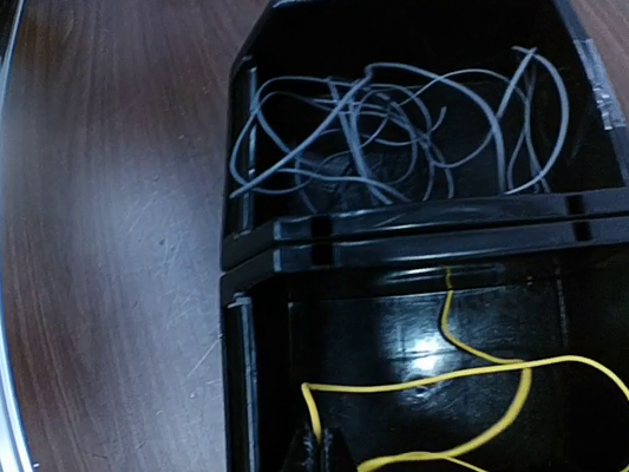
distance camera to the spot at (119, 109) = 26 centimeters
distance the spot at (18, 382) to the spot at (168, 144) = 21 centimeters
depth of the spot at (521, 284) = 18 centimeters
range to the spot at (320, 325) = 20 centimeters
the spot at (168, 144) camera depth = 25 centimeters
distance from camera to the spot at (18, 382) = 22 centimeters
